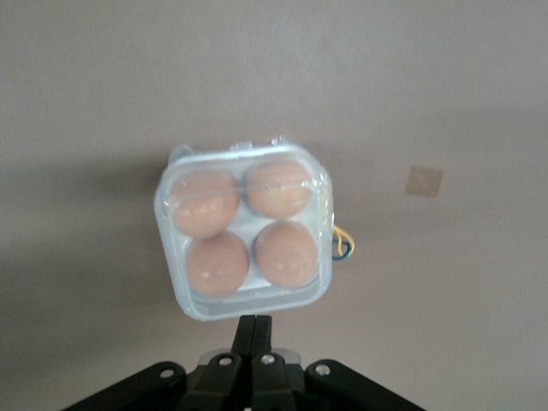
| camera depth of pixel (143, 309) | 26.0 centimeters |
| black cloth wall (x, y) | no black cloth wall in view |
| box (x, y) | (244, 231) |
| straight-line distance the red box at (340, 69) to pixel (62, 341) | can't see any red box |
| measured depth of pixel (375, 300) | 29.4 centimeters |
